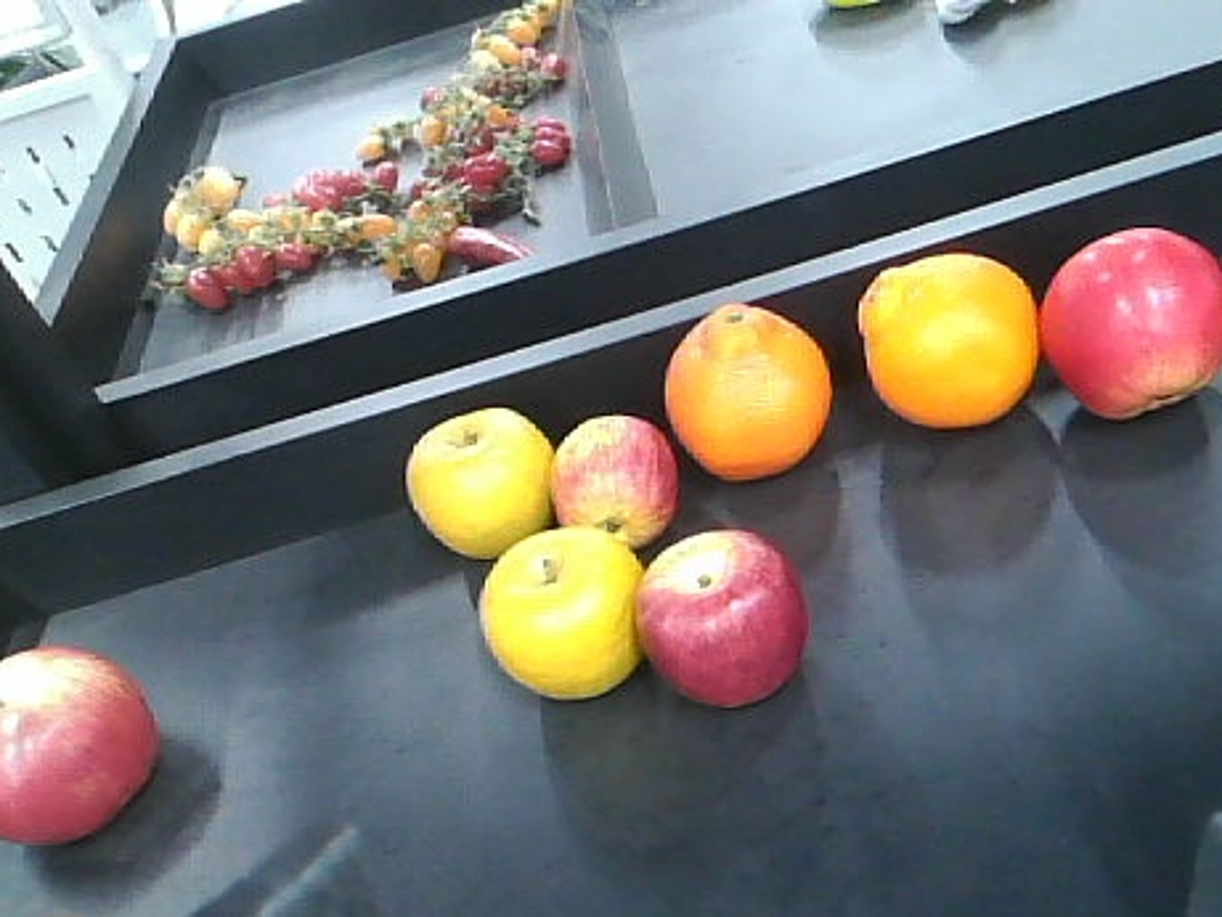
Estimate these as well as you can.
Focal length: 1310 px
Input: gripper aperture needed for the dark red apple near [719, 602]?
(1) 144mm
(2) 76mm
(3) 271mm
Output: (2)
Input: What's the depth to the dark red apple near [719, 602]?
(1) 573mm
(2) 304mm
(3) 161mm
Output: (1)
